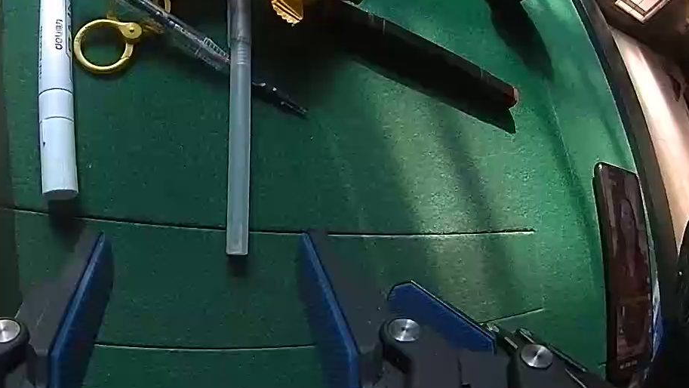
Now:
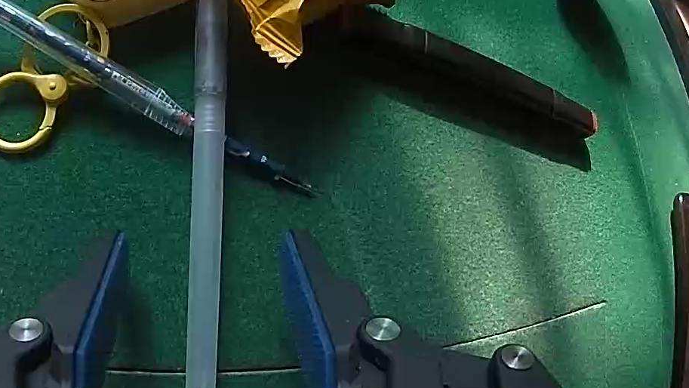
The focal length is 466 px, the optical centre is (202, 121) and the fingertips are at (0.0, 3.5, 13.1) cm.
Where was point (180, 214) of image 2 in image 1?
[218, 121]
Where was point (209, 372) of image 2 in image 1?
[243, 226]
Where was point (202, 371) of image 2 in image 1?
[239, 225]
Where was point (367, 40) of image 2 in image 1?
[340, 23]
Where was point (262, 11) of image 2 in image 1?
out of view
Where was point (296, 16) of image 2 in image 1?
out of view
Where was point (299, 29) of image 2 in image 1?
[301, 5]
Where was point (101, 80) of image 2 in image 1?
[166, 29]
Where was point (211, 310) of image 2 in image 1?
[244, 186]
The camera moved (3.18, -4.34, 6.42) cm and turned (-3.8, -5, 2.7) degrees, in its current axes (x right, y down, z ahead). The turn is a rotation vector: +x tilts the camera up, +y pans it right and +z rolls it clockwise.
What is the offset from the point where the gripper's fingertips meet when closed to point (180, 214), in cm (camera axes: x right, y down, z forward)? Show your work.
Match in image 1: (218, 121)
Lens distortion: small
Without the rotation = (218, 121) rotated by (3.8, 5, -2.7) degrees = (258, 88)
Disparity in y = 88 - 214 = -126 px
Pixels from centre = 88 - 121 = -33 px
Depth = (focal length · move down - pixels from centre · move ahead) / disparity = (466 · (-4.34) - (-33) · 6.42) / (-126) = (-2022.44 - (-211.86)) / (-126) = -1810.58 / (-126) = 14.4 cm
Right of the camera = (x - centre x) · depth / focal length = (180 - 202) · 14.4 / 466 = -0.7 cm
Down from the camera = (y - centre y) · depth / focal length = (214 - 121) · 14.4 / 466 = 2.9 cm
Offset = (right, down, depth) - fingertips = (-0.7, 2.9, 14.4) - (0.0, 3.5, 13.1) = (-0.7, -0.6, 1.3) cm
Would the fingertips close on that exact spot? maybe
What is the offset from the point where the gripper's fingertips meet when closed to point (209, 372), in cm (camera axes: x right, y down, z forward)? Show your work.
Match in image 1: (243, 226)
Lens distortion: too large to triangulate
Depth ≈ 11.6 cm
Right of the camera ≈ 0.2 cm
Down from the camera ≈ 7.0 cm
Offset = (right, down, depth) - fingertips = (0.2, 7.0, 11.6) - (0.0, 3.5, 13.1) = (0.2, 3.5, -1.5) cm
Would the fingertips close on that exact spot? no
